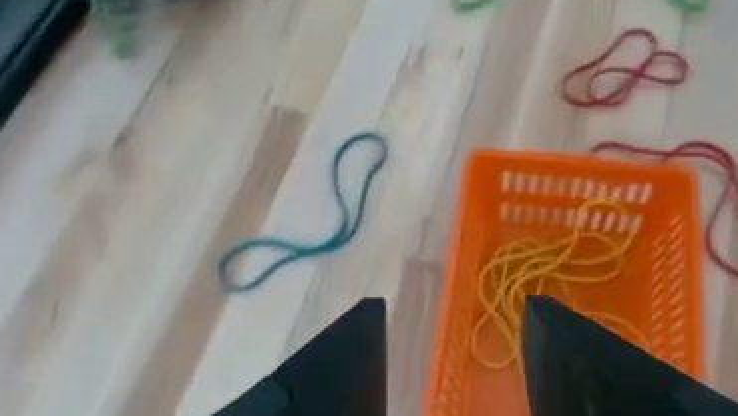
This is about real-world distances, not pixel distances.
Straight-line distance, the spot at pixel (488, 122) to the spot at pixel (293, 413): 36.1 cm.
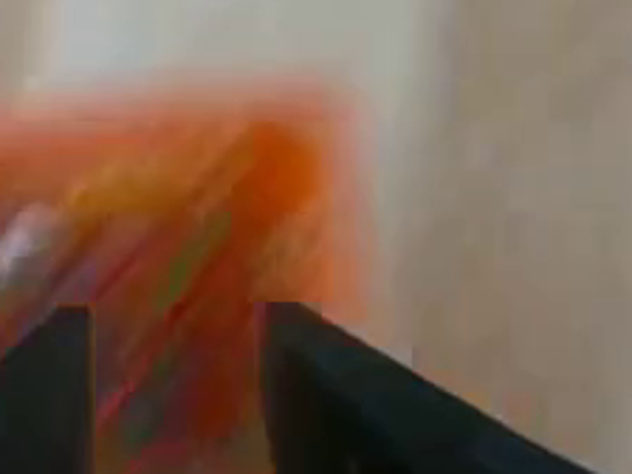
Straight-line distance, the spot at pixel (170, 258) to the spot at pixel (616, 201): 9.0 cm.
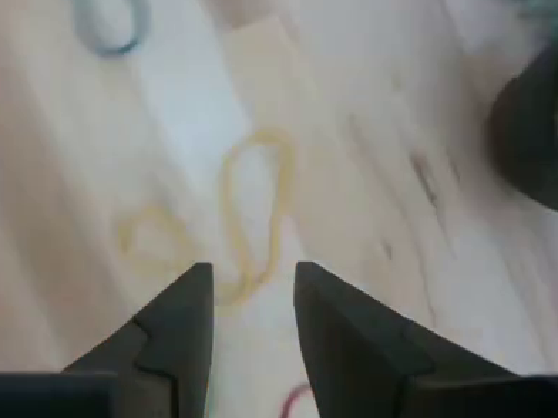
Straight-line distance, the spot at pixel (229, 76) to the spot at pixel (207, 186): 5.7 cm.
